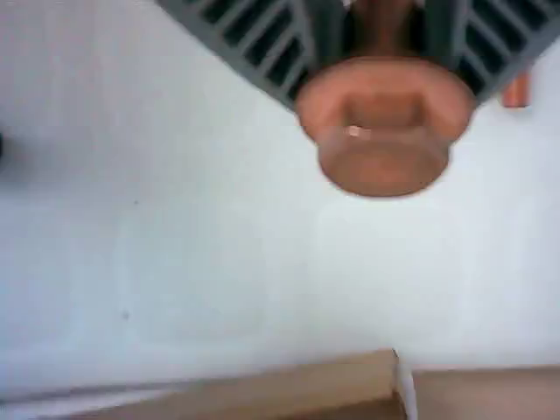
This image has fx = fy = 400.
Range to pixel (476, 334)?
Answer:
About 28.2cm from the camera.
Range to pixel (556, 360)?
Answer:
About 28.0cm from the camera.
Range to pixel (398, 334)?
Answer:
About 28.0cm from the camera.
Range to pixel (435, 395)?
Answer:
About 27.9cm from the camera.
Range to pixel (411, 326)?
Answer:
About 28.1cm from the camera.
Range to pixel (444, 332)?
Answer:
About 28.1cm from the camera.
